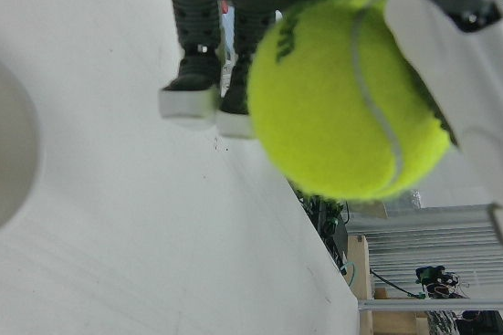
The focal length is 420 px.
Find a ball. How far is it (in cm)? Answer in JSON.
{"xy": [345, 94], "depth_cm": 9.6}
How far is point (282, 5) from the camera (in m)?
0.11
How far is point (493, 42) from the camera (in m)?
0.08
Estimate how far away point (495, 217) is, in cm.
8.5
